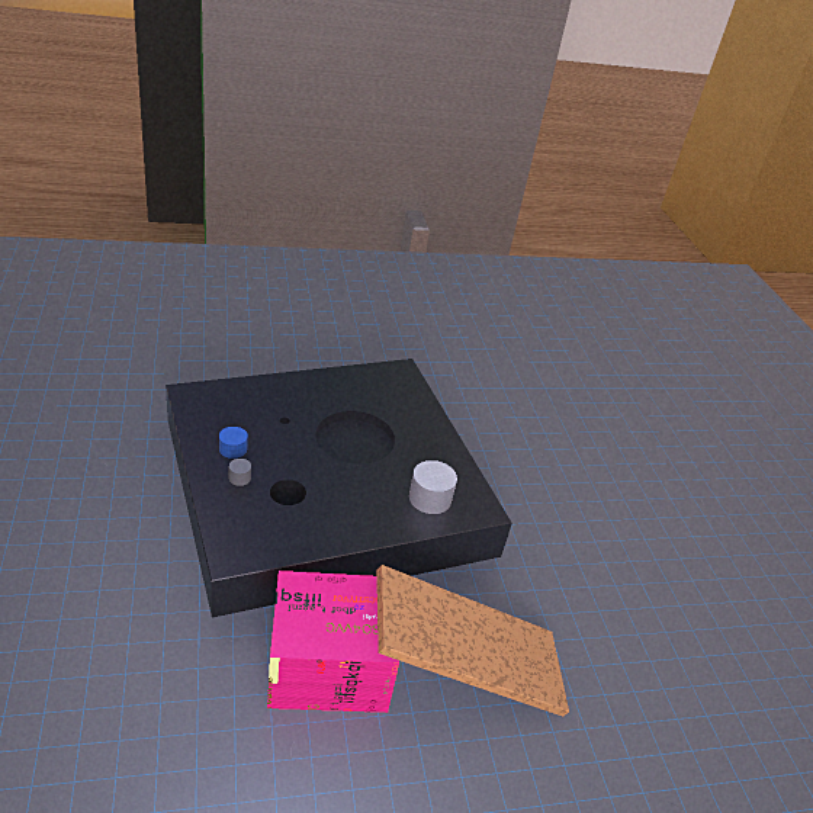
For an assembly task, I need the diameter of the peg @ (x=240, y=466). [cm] 1.3 centimetres
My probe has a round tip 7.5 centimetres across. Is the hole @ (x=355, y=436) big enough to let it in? no
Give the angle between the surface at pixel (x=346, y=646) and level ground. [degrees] 0°
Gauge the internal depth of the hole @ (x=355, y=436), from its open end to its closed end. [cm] 0.8 centimetres
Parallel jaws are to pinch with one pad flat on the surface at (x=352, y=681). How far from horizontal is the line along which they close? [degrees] 0°
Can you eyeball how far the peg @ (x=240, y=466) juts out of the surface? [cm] 1.0 centimetres
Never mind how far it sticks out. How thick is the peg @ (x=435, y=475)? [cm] 2.6 centimetres
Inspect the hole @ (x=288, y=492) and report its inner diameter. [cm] 2.2 centimetres
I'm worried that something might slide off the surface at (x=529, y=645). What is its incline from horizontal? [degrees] 26°
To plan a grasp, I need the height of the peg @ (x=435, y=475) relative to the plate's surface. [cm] 1.9 centimetres
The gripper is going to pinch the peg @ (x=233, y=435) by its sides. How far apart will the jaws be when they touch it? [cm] 1.7 centimetres
